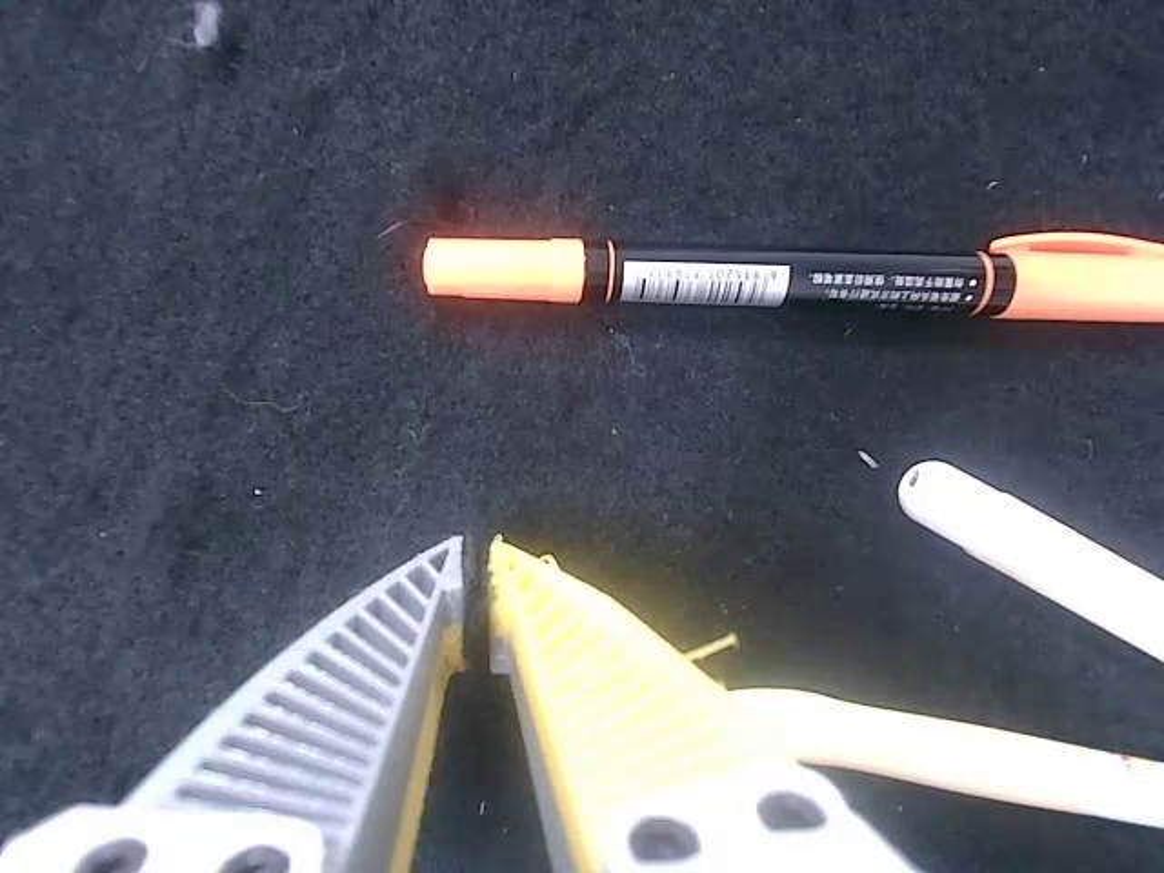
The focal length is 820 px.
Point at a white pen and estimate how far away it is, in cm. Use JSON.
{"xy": [1037, 555], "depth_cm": 14.5}
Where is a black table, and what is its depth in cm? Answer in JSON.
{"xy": [184, 273], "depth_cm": 15.7}
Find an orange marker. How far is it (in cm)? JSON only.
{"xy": [782, 280], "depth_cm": 15.0}
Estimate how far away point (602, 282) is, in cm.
15.1
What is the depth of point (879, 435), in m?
0.154
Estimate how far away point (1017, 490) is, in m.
0.154
